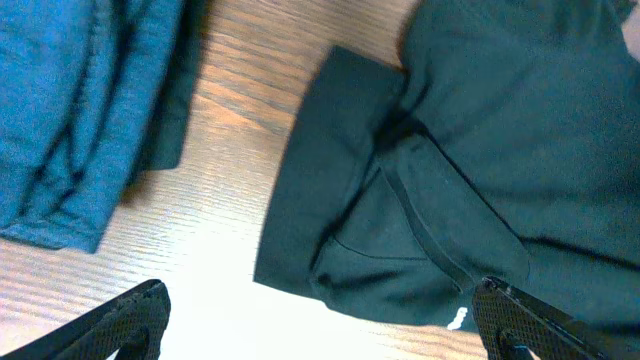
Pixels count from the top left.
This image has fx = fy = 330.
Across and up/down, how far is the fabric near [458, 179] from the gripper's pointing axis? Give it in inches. Right: 4.8 inches, down: 2.2 inches
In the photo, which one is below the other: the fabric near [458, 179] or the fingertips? The fingertips
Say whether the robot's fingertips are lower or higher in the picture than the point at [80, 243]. Lower
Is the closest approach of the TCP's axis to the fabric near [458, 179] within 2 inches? No
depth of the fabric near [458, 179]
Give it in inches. 11.4 inches
